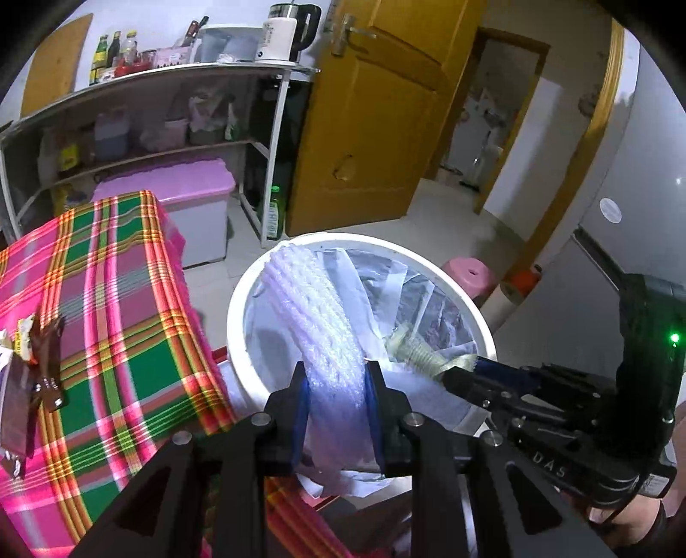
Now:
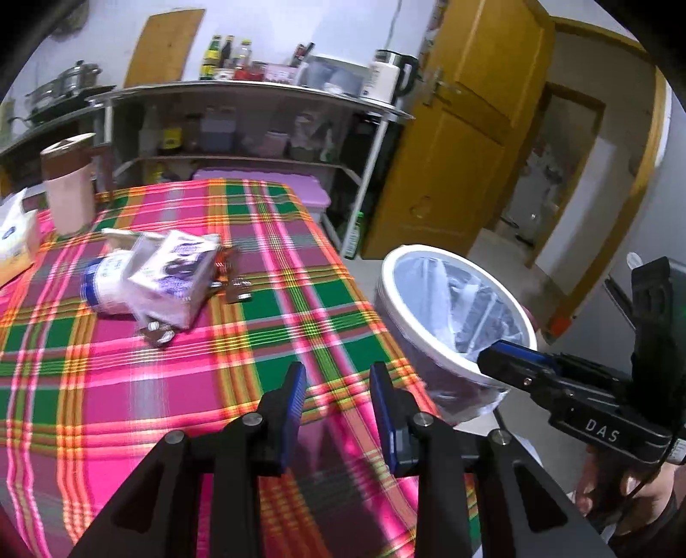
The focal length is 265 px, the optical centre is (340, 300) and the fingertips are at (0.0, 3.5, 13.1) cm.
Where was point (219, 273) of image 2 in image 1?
[39, 371]
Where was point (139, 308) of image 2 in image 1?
out of view
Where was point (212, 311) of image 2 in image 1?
[42, 424]
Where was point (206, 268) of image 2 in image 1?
[9, 385]
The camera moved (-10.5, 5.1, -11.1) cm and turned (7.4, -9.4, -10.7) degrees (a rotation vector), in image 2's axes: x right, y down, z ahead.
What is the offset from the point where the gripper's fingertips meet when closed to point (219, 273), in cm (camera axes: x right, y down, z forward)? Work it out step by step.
In image 1: (39, 371)
Lens distortion: too large to triangulate
Estimated depth ≈ 23.0 cm
Right of the camera ≈ -11.4 cm
Down from the camera ≈ -2.5 cm
From the fingertips = (right, down, depth) - fingertips = (-11.4, -2.5, 23.0) - (0.0, 3.5, 13.1) = (-11.4, -6.0, 9.9) cm
Would the fingertips close on that exact spot? no
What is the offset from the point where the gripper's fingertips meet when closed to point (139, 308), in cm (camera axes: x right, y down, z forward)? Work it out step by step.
In image 1: out of view, so can't triangulate
Estimated depth ≈ 15.6 cm
Right of the camera ≈ -15.0 cm
Down from the camera ≈ 0.6 cm
From the fingertips = (right, down, depth) - fingertips = (-15.0, 0.6, 15.6) - (0.0, 3.5, 13.1) = (-15.0, -2.9, 2.5) cm
Would the fingertips close on that exact spot? no
